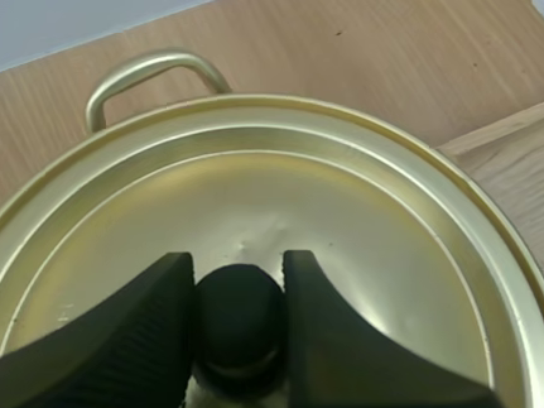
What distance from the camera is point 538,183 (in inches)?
9.40

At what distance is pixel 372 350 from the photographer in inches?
2.86

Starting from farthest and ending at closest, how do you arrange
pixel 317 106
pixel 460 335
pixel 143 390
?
pixel 317 106
pixel 460 335
pixel 143 390

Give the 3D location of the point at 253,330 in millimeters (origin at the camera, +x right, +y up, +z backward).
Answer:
(-4, -29, -116)

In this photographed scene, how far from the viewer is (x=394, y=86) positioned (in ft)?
0.888

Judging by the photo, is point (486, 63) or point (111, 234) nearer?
point (111, 234)

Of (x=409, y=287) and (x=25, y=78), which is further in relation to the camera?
(x=25, y=78)

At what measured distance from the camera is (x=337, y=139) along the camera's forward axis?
0.175m

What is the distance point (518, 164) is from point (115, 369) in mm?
224

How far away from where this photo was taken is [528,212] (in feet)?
0.766

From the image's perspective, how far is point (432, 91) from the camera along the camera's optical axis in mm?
269

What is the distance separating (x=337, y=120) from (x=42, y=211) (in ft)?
0.343

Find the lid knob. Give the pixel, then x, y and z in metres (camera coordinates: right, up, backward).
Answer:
(240, 320), at (-0.007, -0.027, -0.118)

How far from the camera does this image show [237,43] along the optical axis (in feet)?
0.929

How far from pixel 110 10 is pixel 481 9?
0.726 ft

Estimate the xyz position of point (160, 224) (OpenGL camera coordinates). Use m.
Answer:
(-0.038, -0.007, -0.170)

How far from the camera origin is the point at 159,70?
0.560 ft

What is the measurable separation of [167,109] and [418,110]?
149mm
